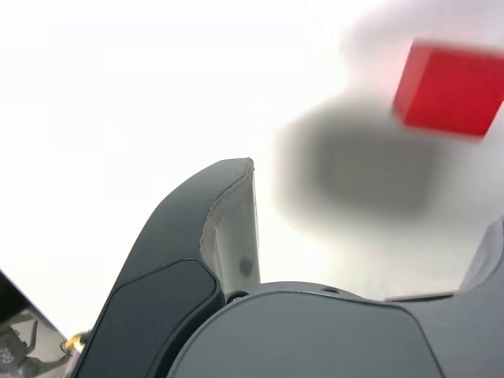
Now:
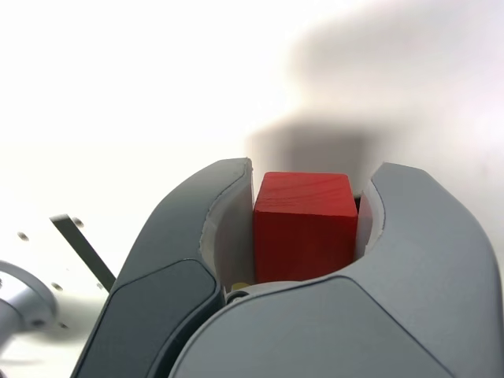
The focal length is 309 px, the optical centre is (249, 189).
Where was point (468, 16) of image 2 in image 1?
out of view
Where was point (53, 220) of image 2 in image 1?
hidden
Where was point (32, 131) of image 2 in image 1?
hidden
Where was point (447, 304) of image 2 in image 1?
out of view
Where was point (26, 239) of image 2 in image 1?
hidden
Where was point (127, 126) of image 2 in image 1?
[262, 234]
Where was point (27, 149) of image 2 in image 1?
hidden
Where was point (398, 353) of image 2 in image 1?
out of view
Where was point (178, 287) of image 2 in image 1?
on the gripper
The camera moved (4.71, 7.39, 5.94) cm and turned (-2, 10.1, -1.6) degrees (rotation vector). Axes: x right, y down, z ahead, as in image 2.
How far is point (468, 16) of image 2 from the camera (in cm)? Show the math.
Match in image 1: out of view, so can't triangulate
Depth by eye ≈ 16.1 cm
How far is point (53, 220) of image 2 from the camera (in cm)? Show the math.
Match in image 1: hidden, so can't triangulate
Depth by eye ≈ 26.8 cm
